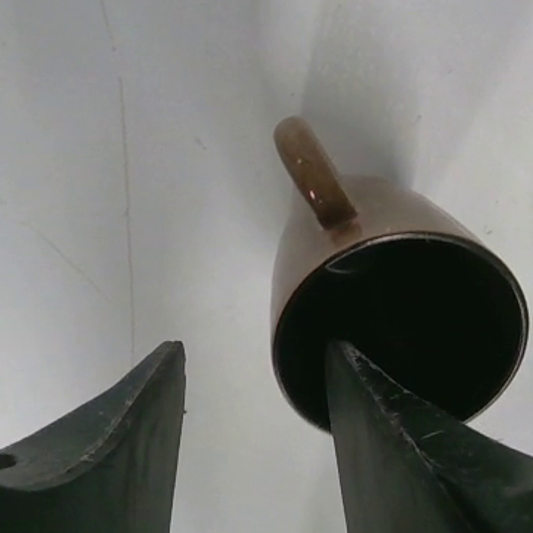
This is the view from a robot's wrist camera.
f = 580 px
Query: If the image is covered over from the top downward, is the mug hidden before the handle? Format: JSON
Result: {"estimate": "no"}
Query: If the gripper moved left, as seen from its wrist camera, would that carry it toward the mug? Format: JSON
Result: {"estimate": "no"}
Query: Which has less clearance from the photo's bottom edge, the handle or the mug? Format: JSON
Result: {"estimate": "the mug"}
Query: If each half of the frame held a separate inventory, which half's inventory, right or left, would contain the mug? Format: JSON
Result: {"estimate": "right"}
